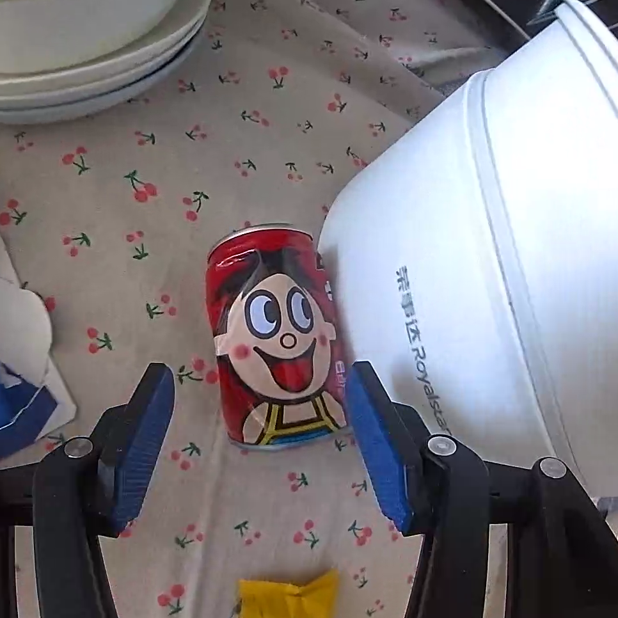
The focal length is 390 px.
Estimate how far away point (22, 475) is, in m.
0.066
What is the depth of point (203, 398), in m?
0.165
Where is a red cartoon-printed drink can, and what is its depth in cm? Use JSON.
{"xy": [276, 340], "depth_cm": 13.3}
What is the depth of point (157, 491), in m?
0.144
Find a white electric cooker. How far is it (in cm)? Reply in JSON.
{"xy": [535, 269], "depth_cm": 8.9}
